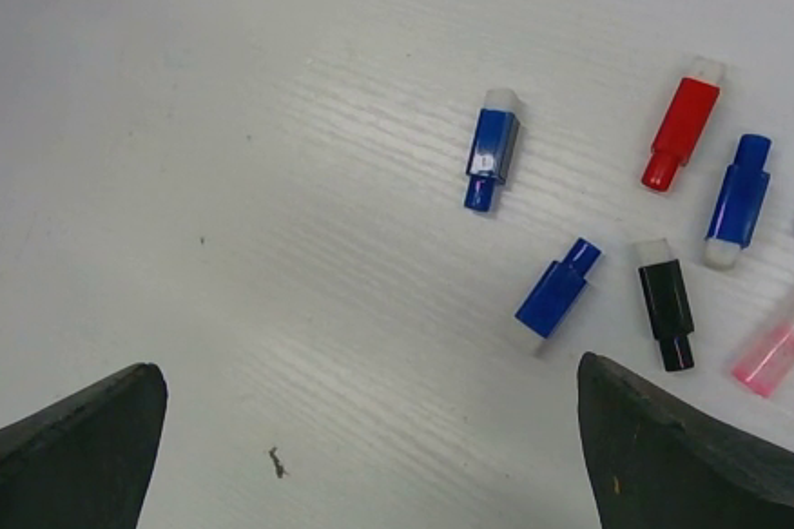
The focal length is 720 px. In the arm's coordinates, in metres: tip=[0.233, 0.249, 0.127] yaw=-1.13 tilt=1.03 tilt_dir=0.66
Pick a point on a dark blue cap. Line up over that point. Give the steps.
Dark blue cap: pixel (490, 147)
Going straight down, the gripper lands at: (482, 371)
Gap right in the picture ≈ 0.009 m
Gap up in the picture ≈ 0.072 m
Picture right, in the arm's axes = (cos(yaw), sin(yaw)) = (cos(-1.13), sin(-1.13)) = (0.427, -0.904)
Picture up, in the arm's axes = (-sin(yaw), cos(yaw)) = (0.904, 0.427)
Move = gap right * picture right + gap up * picture up = 0.009 * (0.427, -0.904) + 0.072 * (0.904, 0.427) = (0.069, 0.023) m
Target = tip + move = (0.233, 0.249) + (0.069, 0.023) = (0.302, 0.272) m
Distance to move = sqrt(0.069^2 + 0.023^2) = 0.073 m
Lined up before the move (within 0.02 m)? 0.073 >= 0.02, so no
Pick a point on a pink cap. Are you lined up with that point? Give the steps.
Pink cap: pixel (789, 334)
Going straight down, the gripper lands at: (482, 371)
Gap right in the picture ≈ 0.093 m
Gap up in the picture ≈ 0.009 m
Picture right, in the arm's axes = (cos(yaw), sin(yaw)) = (cos(-1.13), sin(-1.13)) = (0.427, -0.904)
Picture up, in the arm's axes = (-sin(yaw), cos(yaw)) = (0.904, 0.427)
Move = gap right * picture right + gap up * picture up = 0.093 * (0.427, -0.904) + 0.009 * (0.904, 0.427) = (0.048, -0.080) m
Target = tip + move = (0.233, 0.249) + (0.048, -0.080) = (0.281, 0.169) m
Distance to move = sqrt(0.048^2 + (-0.080)^2) = 0.093 m
Lined up (within 0.02 m)? 0.093 >= 0.02, so no
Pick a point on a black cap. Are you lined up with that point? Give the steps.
Black cap: pixel (664, 310)
Going straight down, the gripper lands at: (482, 371)
Gap right in the picture ≈ 0.059 m
Gap up in the picture ≈ 0.017 m
Picture right, in the arm's axes = (cos(yaw), sin(yaw)) = (cos(-1.13), sin(-1.13)) = (0.427, -0.904)
Picture up, in the arm's axes = (-sin(yaw), cos(yaw)) = (0.904, 0.427)
Move = gap right * picture right + gap up * picture up = 0.059 * (0.427, -0.904) + 0.017 * (0.904, 0.427) = (0.041, -0.046) m
Target = tip + move = (0.233, 0.249) + (0.041, -0.046) = (0.274, 0.203) m
Distance to move = sqrt(0.041^2 + (-0.046)^2) = 0.062 m
Lined up (within 0.02 m)? 0.062 >= 0.02, so no
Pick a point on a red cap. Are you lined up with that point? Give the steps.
Red cap: pixel (682, 131)
Going straight down, the gripper lands at: (482, 371)
Gap right in the picture ≈ 0.068 m
Gap up in the picture ≈ 0.071 m
Picture right, in the arm's axes = (cos(yaw), sin(yaw)) = (cos(-1.13), sin(-1.13)) = (0.427, -0.904)
Picture up, in the arm's axes = (-sin(yaw), cos(yaw)) = (0.904, 0.427)
Move = gap right * picture right + gap up * picture up = 0.068 * (0.427, -0.904) + 0.071 * (0.904, 0.427) = (0.093, -0.031) m
Target = tip + move = (0.233, 0.249) + (0.093, -0.031) = (0.326, 0.218) m
Distance to move = sqrt(0.093^2 + (-0.031)^2) = 0.098 m
Lined up (within 0.02 m)? 0.098 >= 0.02, so no
